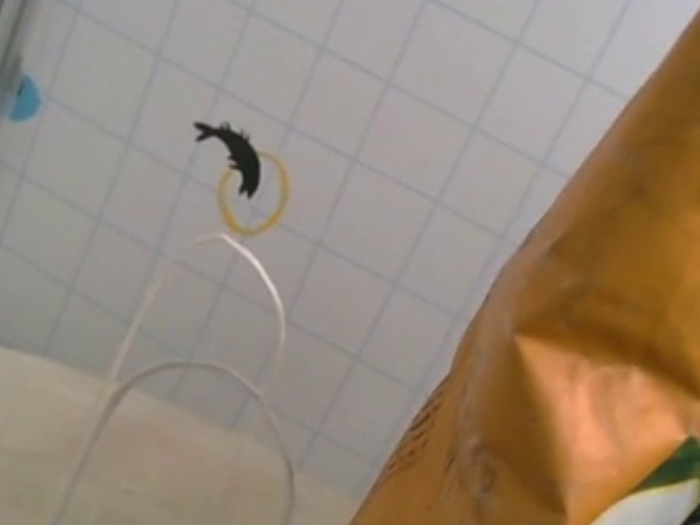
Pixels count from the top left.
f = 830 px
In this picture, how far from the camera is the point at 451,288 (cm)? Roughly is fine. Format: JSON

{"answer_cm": 75}

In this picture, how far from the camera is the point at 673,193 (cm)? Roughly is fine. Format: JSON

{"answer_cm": 9}

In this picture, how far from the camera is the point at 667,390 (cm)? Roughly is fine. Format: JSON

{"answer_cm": 9}

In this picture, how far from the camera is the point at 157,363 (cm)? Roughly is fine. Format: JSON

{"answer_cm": 83}

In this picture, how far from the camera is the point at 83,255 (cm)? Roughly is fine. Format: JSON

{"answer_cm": 83}

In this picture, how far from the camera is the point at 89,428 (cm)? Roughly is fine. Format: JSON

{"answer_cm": 44}

